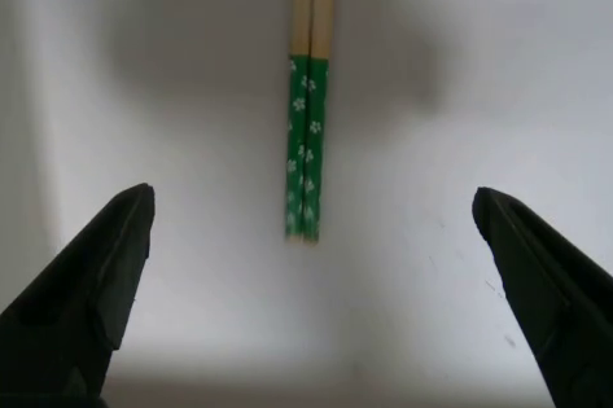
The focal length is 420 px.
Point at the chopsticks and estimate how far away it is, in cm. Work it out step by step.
Position in the image: (307, 119)
Opposite edges: (289, 107), (325, 109)
Size in pixels = sqrt((325 - 289)^2 + (109 - 107)^2) = 36 px
Physical size ≈ 1.4 cm
Depth = focal length * physical size / size in pixels = 420 * 1.4 / 36 = 16.3 cm
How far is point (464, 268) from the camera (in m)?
0.189
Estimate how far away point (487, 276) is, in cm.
19.0
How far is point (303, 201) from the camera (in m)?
0.180
